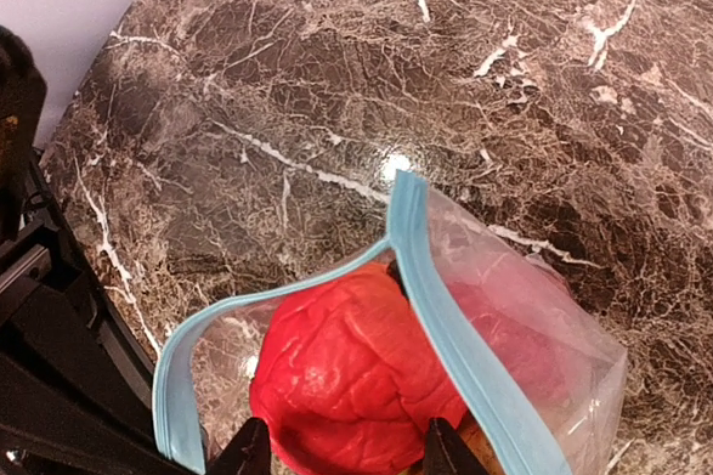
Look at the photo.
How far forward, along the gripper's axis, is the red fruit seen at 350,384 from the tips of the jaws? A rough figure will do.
11 mm
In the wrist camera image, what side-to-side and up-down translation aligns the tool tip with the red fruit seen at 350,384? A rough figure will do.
right 1 mm and up 8 mm
